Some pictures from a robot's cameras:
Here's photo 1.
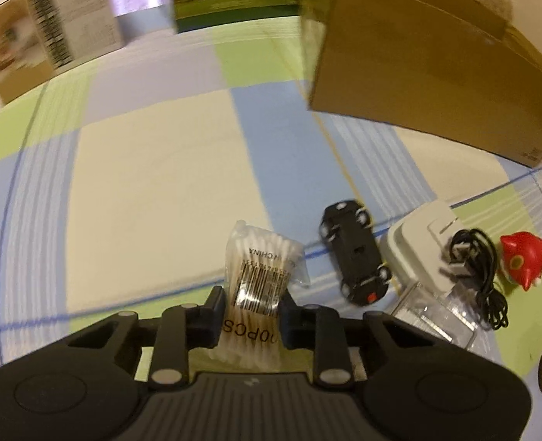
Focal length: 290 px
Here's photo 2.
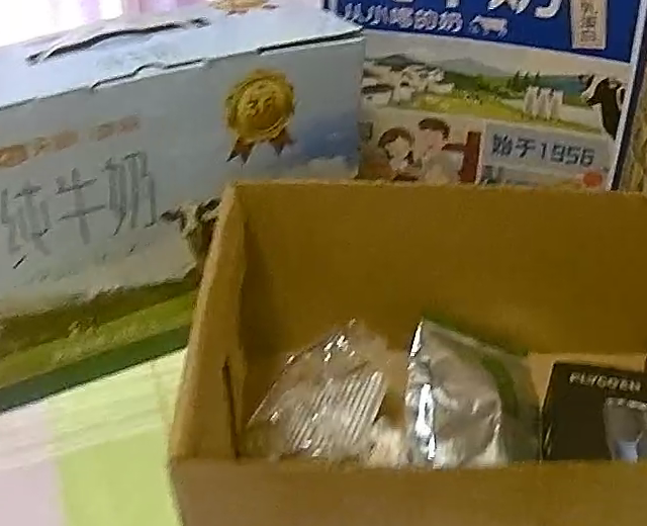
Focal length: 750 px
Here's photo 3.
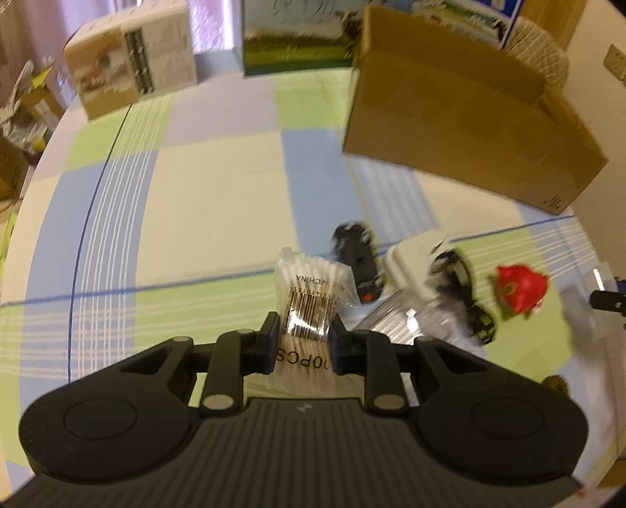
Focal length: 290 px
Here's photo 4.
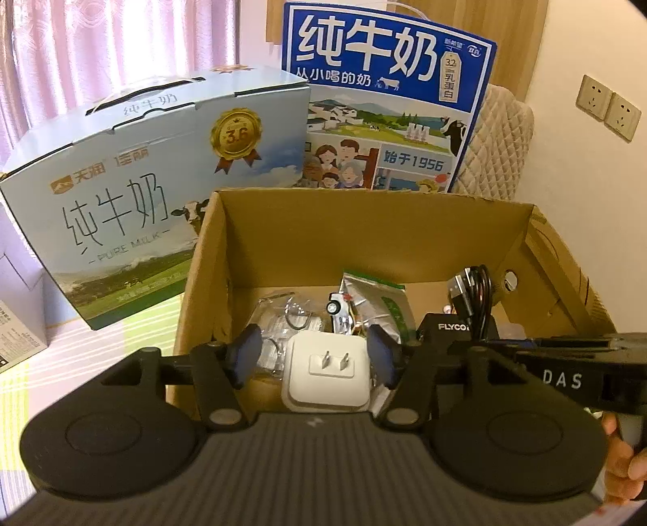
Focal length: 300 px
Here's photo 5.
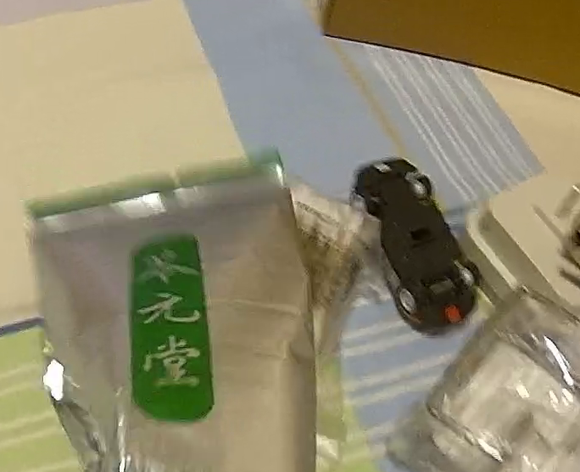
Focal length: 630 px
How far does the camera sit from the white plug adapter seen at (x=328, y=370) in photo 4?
approx. 0.192 metres
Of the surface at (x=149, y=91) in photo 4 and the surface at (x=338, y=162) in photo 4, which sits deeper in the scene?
the surface at (x=338, y=162) in photo 4
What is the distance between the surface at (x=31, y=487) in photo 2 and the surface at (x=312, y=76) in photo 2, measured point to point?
approx. 0.292 metres
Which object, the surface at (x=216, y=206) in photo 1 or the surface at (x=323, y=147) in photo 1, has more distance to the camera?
the surface at (x=323, y=147) in photo 1
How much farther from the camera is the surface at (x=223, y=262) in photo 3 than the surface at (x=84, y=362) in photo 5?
0.098 metres
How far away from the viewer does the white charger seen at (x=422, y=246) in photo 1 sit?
approx. 0.164 metres
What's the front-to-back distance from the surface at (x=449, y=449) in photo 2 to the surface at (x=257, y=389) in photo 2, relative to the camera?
approx. 0.076 metres
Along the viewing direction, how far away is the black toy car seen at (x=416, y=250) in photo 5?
approx. 0.224 metres
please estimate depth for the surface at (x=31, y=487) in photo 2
approx. 0.400 metres
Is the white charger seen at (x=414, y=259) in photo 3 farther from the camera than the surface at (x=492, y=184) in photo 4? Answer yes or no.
no
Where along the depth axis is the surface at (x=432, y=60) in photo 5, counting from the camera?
approx. 0.324 metres
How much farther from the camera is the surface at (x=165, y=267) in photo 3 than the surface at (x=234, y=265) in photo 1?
0.089 metres
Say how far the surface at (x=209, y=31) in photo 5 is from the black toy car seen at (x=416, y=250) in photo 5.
approx. 0.155 metres
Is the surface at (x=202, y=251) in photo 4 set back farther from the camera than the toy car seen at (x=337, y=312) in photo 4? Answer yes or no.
no
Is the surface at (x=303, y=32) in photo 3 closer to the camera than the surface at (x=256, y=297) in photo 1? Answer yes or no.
no
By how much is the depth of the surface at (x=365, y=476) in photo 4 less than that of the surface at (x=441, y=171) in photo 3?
0.254 metres
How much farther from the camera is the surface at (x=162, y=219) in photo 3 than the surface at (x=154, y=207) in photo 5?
0.082 metres
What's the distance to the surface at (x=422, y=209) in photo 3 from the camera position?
approx. 0.281 metres
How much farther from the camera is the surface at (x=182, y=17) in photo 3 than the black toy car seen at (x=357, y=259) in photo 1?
0.093 metres
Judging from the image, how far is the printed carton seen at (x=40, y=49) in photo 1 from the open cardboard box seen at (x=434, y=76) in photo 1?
approx. 0.403 metres
